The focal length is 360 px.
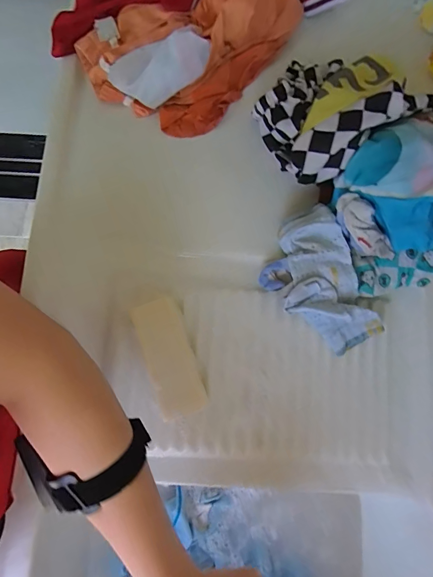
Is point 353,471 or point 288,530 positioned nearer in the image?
point 353,471

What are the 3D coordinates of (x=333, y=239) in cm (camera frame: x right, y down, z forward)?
(12.5, -5.2, 38.5)

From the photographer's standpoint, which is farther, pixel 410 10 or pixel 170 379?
pixel 410 10

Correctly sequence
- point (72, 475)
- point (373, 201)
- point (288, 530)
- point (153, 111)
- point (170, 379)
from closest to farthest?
1. point (72, 475)
2. point (373, 201)
3. point (170, 379)
4. point (153, 111)
5. point (288, 530)

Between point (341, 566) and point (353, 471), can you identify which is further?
point (341, 566)

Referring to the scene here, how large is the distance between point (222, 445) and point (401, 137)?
36.5cm

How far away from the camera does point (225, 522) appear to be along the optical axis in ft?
1.671

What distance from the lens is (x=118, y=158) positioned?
46.4cm

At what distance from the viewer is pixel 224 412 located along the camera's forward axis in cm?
40.0

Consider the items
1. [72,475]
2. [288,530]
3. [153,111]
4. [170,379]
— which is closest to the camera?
[72,475]

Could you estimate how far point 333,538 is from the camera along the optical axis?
499 mm

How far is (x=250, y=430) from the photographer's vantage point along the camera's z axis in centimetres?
39.9

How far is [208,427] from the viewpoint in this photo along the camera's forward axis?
1.307 ft

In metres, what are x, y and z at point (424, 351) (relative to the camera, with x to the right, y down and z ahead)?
(0.248, 0.075, 0.428)

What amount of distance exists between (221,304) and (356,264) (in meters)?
0.160

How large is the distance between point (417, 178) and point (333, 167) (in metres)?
0.080

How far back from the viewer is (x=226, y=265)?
1.435ft

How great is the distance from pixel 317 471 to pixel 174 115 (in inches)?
18.17

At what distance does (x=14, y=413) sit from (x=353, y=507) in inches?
18.57

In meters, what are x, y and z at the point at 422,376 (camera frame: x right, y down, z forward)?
(0.242, 0.104, 0.423)

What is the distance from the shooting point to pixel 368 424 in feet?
1.365

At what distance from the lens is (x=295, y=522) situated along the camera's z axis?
50.9cm

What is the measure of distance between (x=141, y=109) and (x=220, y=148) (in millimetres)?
114
